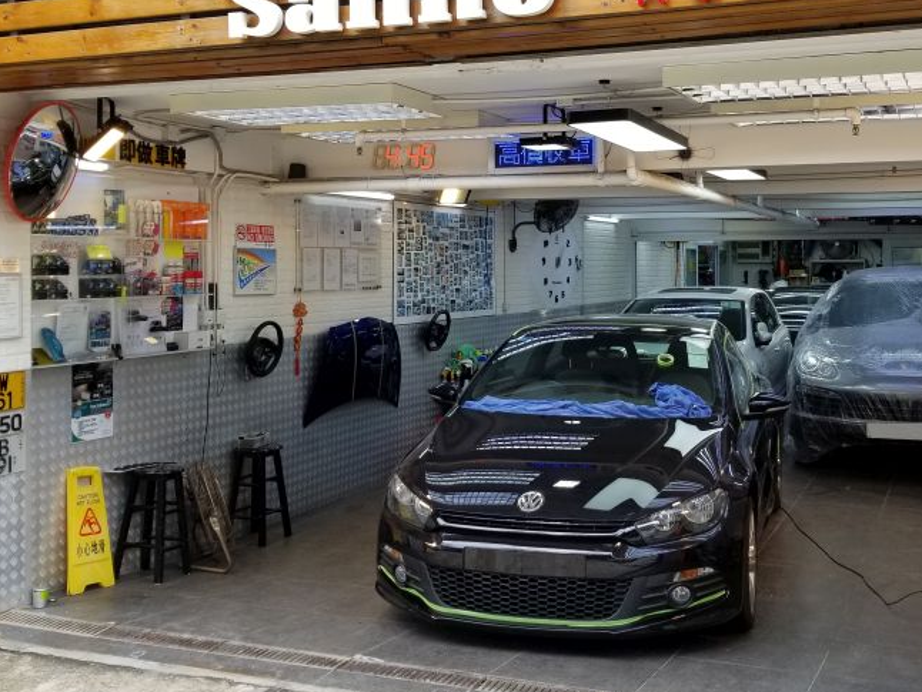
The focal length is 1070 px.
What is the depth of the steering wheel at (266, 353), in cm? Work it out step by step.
Edge pixels: (273, 320), (254, 378)
Real span ≈ 39.4 cm
Span in pixels = √((273 − 254)² + (378 − 320)²) = 61 px
Depth = focal length × real span / span in pixels = 1070 × 39.4 / 61 = 691.1 cm
